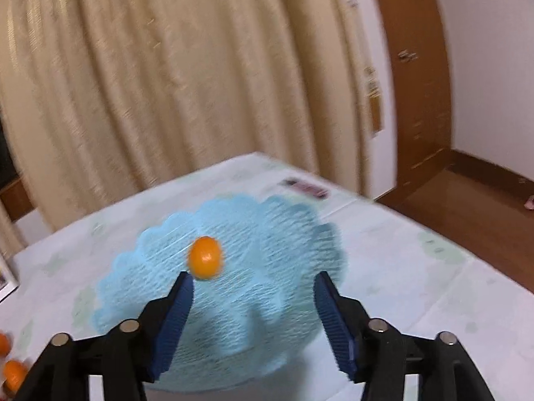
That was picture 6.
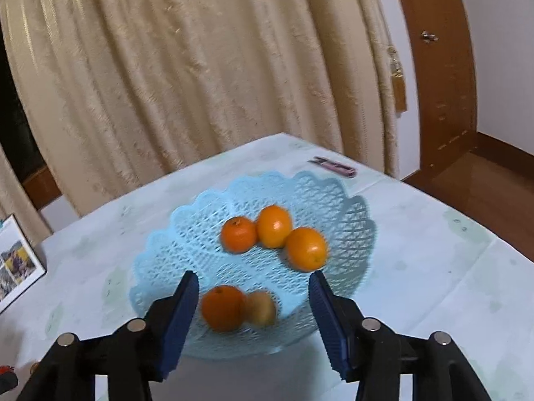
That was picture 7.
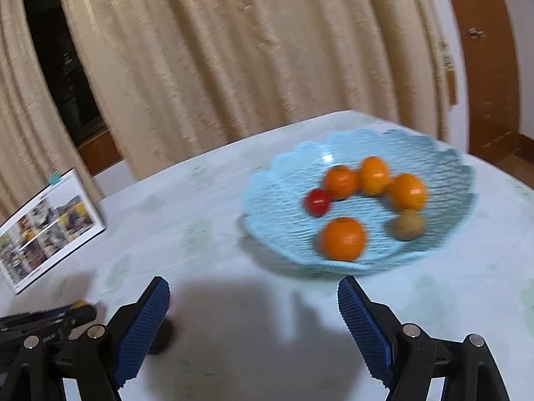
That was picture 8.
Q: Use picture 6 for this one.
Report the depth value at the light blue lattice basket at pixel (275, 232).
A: Somewhere near 25.8 cm.
